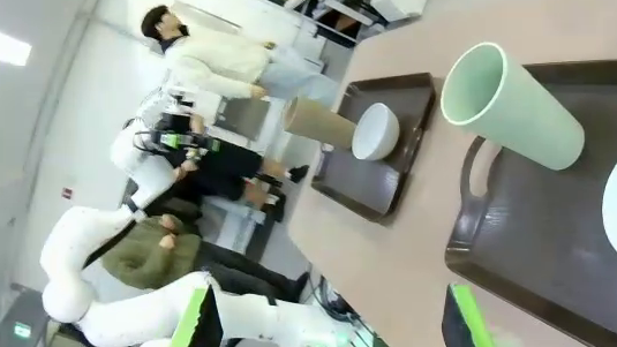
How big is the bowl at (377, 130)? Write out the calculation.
Physical span ≈ 10.5 cm
Edge pixels: (368, 159), (386, 106)
Apparent span = √((386 − 368)² + (159 − 106)²) = 56 px
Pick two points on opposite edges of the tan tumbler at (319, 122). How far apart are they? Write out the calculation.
Physical span ≈ 7.1 cm
Edge pixels: (315, 138), (325, 107)
Apparent span = √((325 − 315)² + (138 − 107)²) = 33 px
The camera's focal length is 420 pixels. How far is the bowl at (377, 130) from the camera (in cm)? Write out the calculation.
Depth = focal length × physical span ÷ apparent span = 420 × 10.5 ÷ 56 = 78.8 cm
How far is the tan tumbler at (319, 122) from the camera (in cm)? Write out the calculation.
Depth = focal length × physical span ÷ apparent span = 420 × 7.1 ÷ 33 = 90.4 cm
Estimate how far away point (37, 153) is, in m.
3.831
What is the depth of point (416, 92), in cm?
77.1
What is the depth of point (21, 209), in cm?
377.2
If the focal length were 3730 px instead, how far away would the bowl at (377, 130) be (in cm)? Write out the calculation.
Depth = focal length × physical span ÷ apparent span = 3730 × 10.5 ÷ 56 = 699.4 cm
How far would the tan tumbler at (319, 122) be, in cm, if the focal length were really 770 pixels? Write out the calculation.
Depth = focal length × physical span ÷ apparent span = 770 × 7.1 ÷ 33 = 165.7 cm
